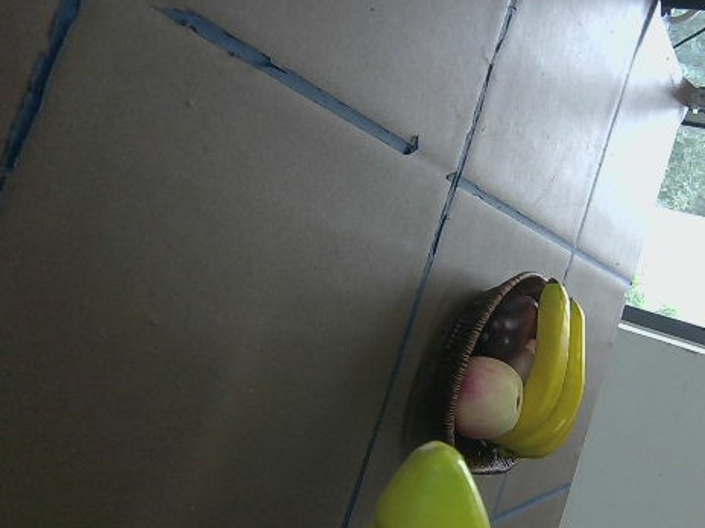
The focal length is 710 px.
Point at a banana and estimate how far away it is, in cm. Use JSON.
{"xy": [546, 381], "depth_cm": 70.6}
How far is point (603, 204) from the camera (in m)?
1.078
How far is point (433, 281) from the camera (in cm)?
64.9
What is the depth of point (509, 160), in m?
0.733
